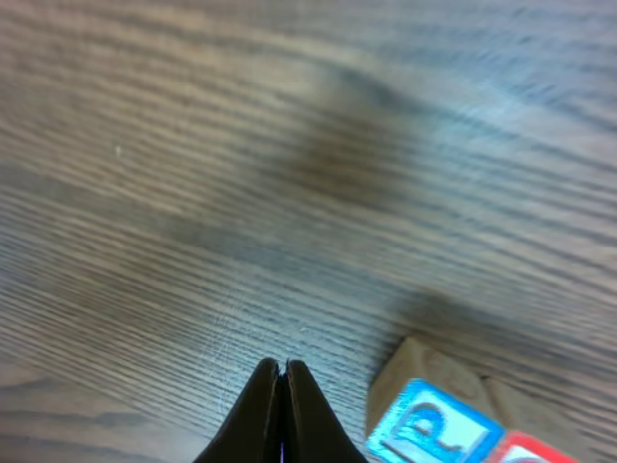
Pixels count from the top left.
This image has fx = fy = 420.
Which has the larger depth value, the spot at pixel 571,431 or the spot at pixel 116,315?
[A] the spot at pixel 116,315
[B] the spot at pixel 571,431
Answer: A
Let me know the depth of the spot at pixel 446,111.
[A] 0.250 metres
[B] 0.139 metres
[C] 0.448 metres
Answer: B
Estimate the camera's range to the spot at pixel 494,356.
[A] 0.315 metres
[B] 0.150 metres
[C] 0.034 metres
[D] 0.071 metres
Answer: B
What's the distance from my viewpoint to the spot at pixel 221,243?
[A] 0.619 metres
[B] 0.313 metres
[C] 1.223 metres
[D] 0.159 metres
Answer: D
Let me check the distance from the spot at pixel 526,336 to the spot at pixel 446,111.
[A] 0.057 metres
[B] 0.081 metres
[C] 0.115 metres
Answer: B
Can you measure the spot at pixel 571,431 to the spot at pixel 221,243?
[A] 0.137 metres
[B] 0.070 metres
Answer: A
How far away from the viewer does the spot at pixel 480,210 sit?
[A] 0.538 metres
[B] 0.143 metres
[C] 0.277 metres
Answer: B
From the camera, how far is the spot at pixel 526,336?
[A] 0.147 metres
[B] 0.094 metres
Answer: A
